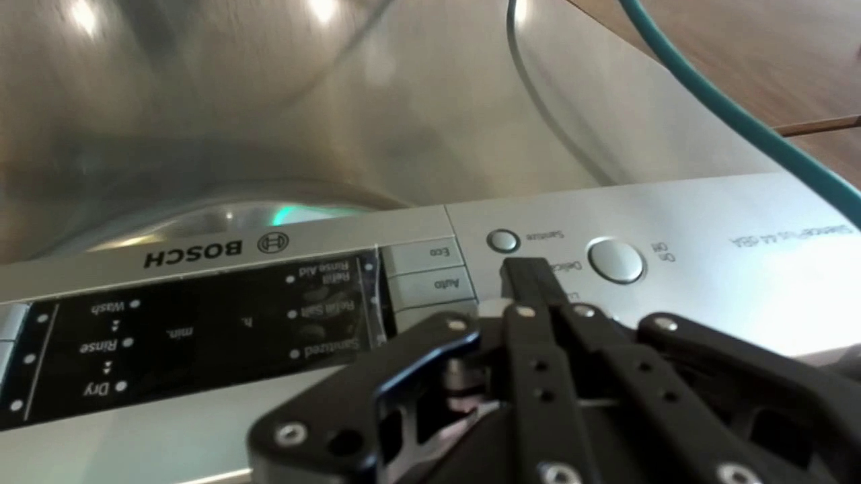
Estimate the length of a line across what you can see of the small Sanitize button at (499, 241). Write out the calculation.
True span ~ 1.3 cm
Edges: (486, 241), (520, 241)
Span in the image = 520 - 486 = 34 px
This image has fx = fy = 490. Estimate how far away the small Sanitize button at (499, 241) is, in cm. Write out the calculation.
Depth = focal length * true span / span in the image = 490 * 1.3 / 34 = 18.7 cm
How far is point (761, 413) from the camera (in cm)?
10.2
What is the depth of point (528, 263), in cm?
16.5
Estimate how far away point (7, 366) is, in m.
0.154
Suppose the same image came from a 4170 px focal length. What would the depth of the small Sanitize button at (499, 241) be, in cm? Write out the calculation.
Depth = focal length * true span / span in the image = 4170 * 1.3 / 34 = 159.4 cm
